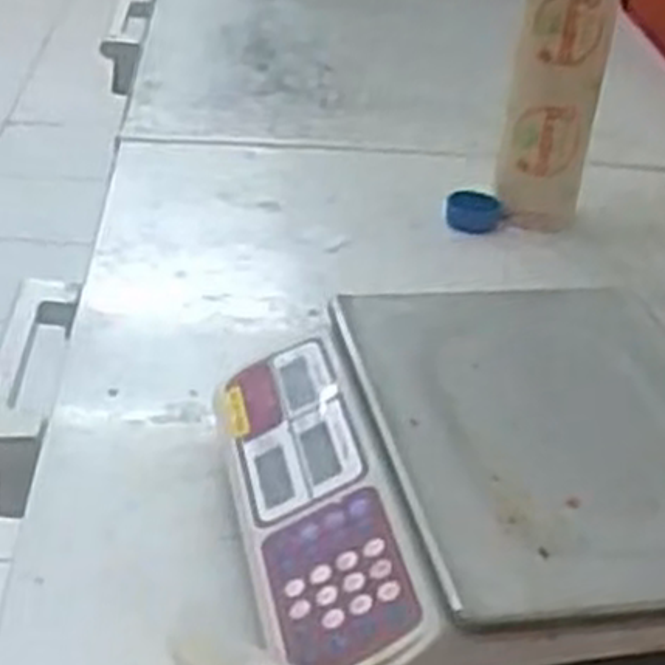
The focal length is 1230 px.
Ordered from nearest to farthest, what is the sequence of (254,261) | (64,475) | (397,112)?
(64,475), (254,261), (397,112)

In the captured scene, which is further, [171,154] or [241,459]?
[171,154]

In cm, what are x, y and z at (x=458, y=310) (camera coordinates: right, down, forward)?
(8.7, -1.5, 85.5)

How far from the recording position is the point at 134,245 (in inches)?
46.46

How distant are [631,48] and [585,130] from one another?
9.45 inches

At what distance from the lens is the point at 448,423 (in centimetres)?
74.3

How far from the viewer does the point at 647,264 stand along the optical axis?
1.209m

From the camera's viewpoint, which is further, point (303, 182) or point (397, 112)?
point (397, 112)

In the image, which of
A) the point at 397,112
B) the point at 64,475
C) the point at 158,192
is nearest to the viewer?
the point at 64,475

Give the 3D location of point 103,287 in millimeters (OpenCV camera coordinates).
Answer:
(-206, -40, 1105)

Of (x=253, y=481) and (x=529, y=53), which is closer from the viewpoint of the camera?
(x=253, y=481)

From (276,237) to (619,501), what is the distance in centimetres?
55.3

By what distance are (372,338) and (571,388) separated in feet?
0.433

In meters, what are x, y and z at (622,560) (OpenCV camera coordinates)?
(0.156, 0.122, 0.651)

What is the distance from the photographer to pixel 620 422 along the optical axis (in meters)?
0.751

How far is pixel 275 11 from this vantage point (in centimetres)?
182.1

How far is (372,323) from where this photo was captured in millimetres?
826

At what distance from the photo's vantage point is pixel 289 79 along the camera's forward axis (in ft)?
5.166

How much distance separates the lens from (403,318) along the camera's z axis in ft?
2.738

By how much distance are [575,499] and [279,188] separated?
0.676m

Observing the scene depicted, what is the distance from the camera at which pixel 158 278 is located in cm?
111.9

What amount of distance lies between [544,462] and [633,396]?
101 millimetres

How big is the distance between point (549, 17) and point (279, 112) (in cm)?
44.1
